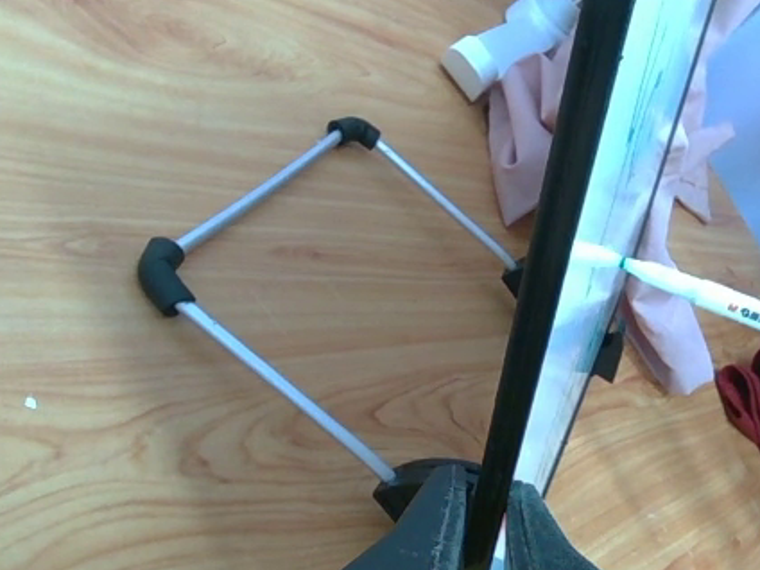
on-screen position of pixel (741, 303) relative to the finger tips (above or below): above
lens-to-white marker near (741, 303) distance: 27.6 cm
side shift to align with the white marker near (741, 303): right 8.9 cm
